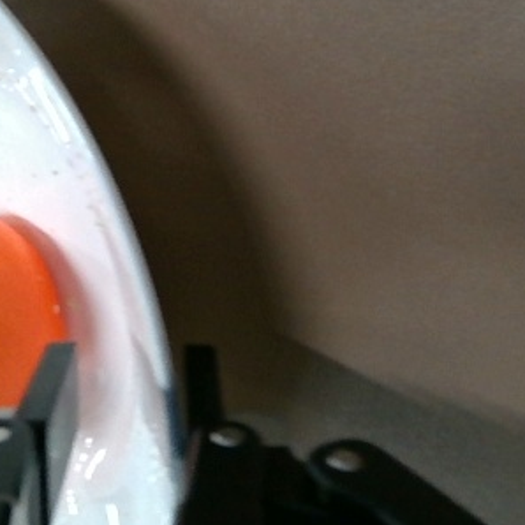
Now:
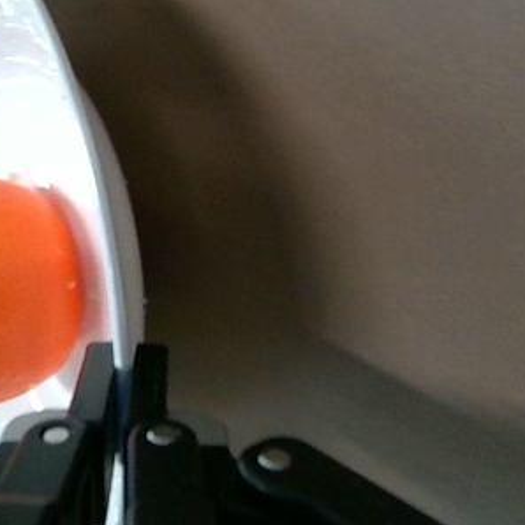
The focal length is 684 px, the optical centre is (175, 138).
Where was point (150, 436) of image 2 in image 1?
on the gripper
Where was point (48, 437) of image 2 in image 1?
on the gripper
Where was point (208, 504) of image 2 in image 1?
on the gripper
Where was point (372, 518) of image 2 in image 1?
on the gripper
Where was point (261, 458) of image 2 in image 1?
on the gripper
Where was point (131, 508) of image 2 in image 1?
on the gripper
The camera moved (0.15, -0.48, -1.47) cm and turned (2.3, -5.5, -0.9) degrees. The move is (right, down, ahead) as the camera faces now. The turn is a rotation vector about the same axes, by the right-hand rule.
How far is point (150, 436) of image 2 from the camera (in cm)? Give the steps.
Match in image 1: it moves with the camera, so can't triangulate
Estimated depth ≈ 11.7 cm
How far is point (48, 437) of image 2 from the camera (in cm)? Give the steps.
Match in image 1: it moves with the camera, so can't triangulate
Estimated depth ≈ 11.7 cm
